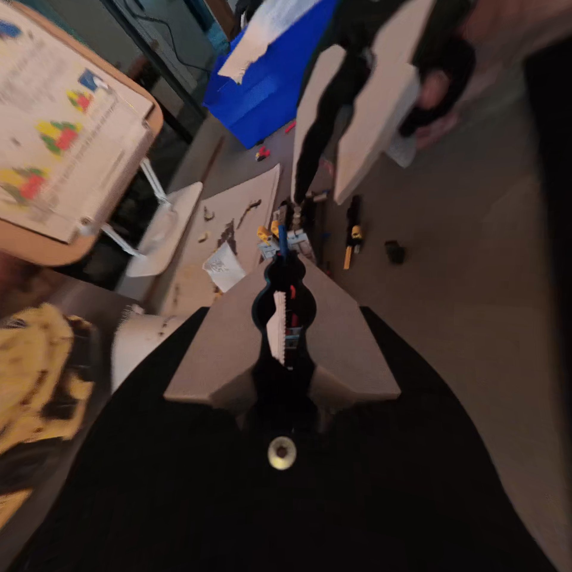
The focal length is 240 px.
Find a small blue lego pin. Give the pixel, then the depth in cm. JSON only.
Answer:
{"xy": [282, 239], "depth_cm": 14.4}

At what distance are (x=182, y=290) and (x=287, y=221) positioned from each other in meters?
0.219

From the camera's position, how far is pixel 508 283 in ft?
0.519

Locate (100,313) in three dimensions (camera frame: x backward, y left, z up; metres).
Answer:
(-0.342, 0.265, -0.040)

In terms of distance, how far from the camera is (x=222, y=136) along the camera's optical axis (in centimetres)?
56.8

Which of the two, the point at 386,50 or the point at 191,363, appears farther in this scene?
the point at 386,50

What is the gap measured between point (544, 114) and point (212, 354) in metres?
0.285

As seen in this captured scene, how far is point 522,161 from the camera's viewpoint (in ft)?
0.610

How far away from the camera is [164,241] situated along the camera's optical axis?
492 millimetres

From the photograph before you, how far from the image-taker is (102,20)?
124.39 inches

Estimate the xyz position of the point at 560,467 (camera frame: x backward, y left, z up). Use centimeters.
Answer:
(-11.7, -13.4, -8.8)

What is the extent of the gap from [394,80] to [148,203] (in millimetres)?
2799

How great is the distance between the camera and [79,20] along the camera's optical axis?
9.819ft

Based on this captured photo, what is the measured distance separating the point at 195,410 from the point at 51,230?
0.412m

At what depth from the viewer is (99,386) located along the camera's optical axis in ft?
1.085

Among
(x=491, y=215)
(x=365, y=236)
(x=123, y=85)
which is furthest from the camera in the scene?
(x=123, y=85)

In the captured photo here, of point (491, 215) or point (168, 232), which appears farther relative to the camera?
point (168, 232)

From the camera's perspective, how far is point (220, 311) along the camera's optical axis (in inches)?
3.69
